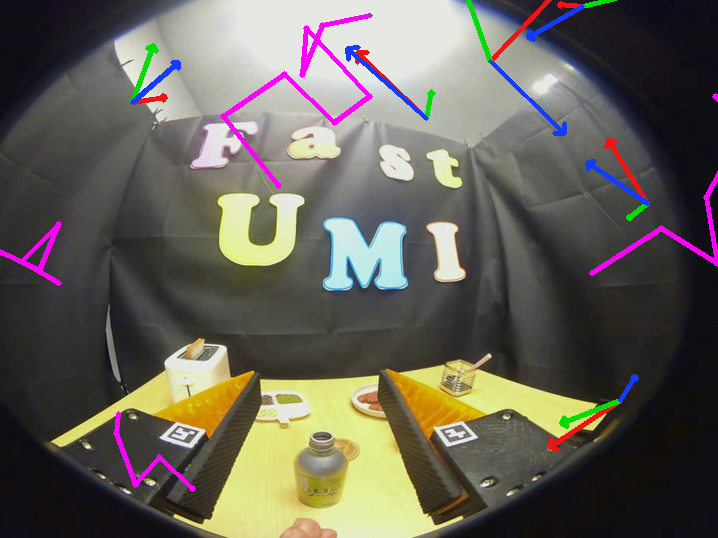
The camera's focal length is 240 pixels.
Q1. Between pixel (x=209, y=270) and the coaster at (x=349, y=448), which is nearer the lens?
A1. The coaster at (x=349, y=448)

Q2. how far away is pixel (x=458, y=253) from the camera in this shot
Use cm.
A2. ~102.5 cm

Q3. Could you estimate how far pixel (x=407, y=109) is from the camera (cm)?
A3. ~113.0 cm

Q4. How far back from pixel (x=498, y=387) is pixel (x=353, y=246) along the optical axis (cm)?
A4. ~27.2 cm

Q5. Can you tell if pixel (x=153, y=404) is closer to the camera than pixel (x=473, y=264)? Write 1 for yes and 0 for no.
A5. 1

